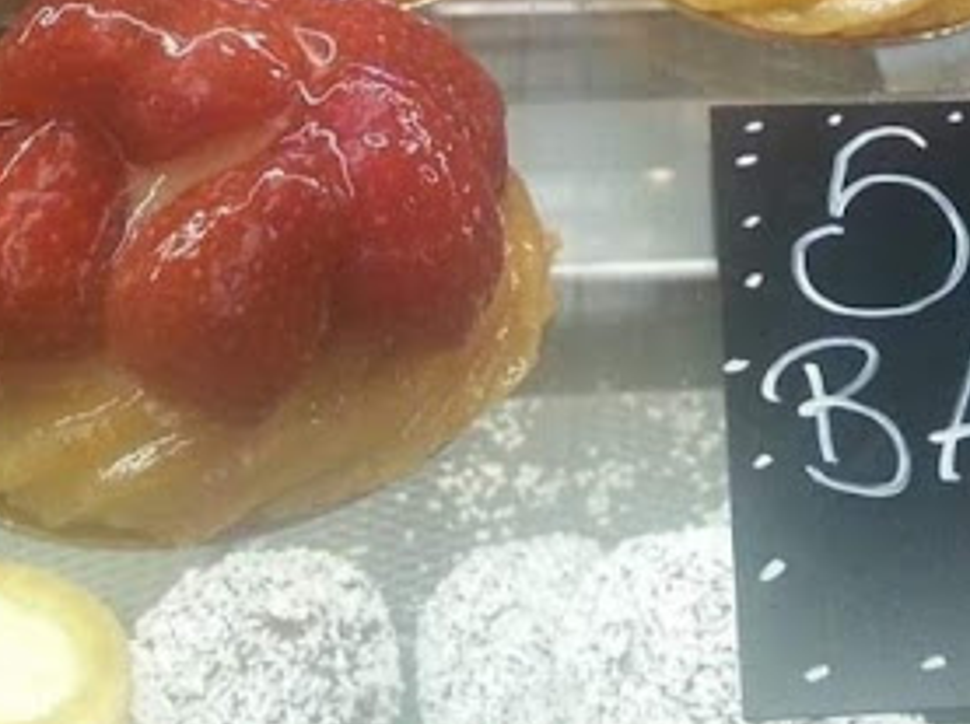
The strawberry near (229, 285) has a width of 2.8 centimeters.
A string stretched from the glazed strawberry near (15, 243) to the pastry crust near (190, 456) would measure 3.7 centimeters.
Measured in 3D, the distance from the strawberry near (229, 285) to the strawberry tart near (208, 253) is 0.5 centimeters.
